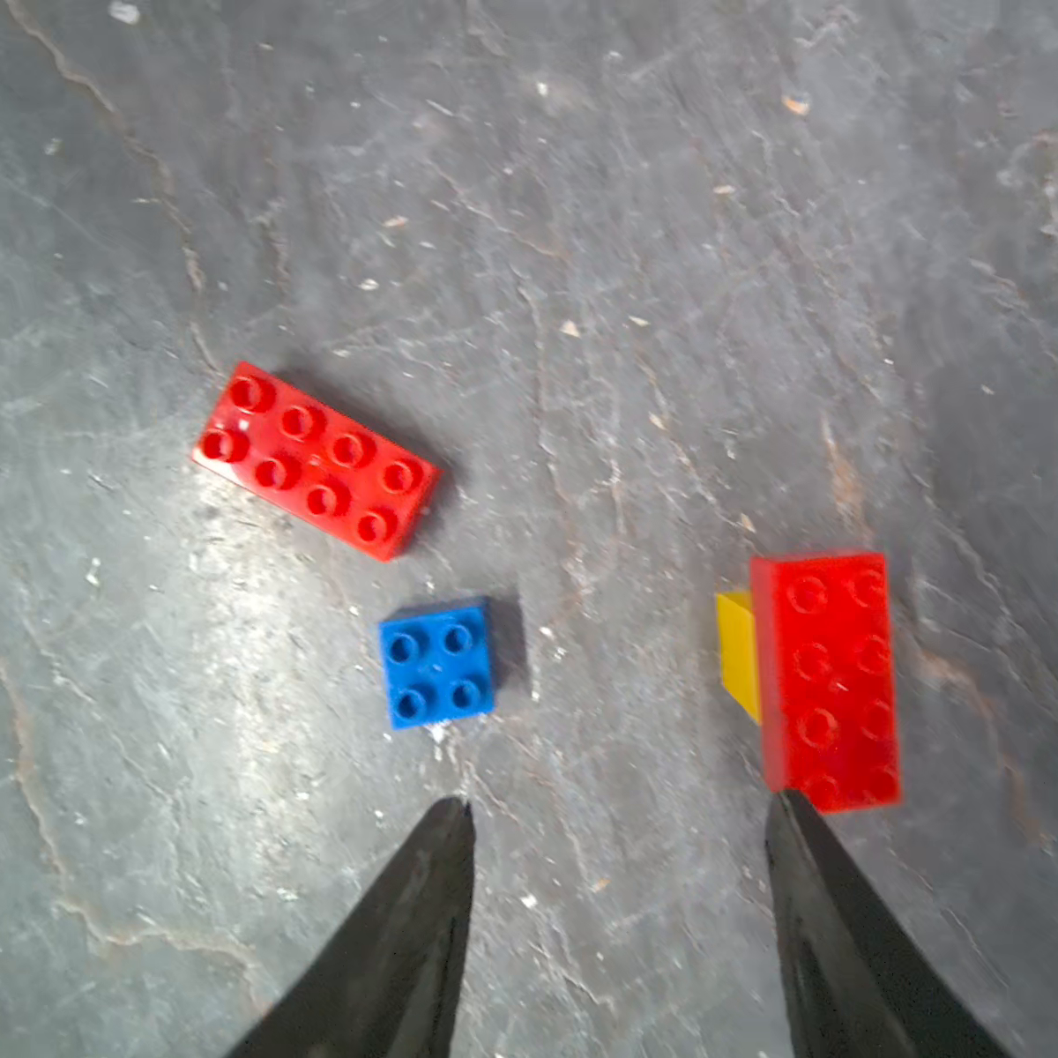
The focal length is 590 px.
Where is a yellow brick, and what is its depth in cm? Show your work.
Location: (738, 655)
Endpoints: (733, 591), (741, 706)
Apparent span = sqrt((741 - 733)**2 + (706 - 591)**2) = 115 px
Real span ~ 3.6 cm
Depth = focal length * real span / apparent span = 590 * 3.6 / 115 = 18.5 cm
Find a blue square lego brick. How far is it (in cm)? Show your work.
Location: (438, 674)
Endpoints: (384, 671), (490, 656)
Apparent span = sqrt((490 - 384)**2 + (671 - 656)**2) = 107 px
Real span ~ 3.2 cm
Depth = focal length * real span / apparent span = 590 * 3.2 / 107 = 17.6 cm
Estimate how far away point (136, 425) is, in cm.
18.8
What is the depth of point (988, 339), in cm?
22.2
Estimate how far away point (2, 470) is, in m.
0.184
